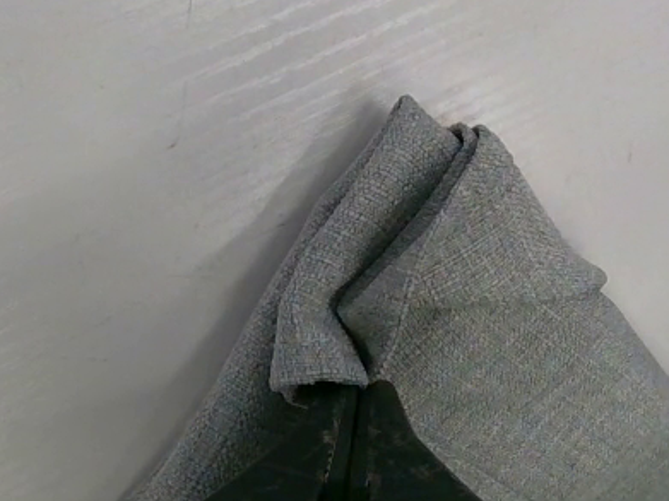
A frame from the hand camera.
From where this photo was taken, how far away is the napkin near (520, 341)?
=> 0.174 m
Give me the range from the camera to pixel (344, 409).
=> 0.115 m
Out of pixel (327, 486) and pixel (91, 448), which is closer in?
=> pixel (327, 486)
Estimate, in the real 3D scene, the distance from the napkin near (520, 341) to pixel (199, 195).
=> 0.091 m
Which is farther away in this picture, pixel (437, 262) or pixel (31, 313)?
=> pixel (437, 262)
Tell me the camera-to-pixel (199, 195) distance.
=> 0.136 m
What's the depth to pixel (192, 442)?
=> 0.146 m
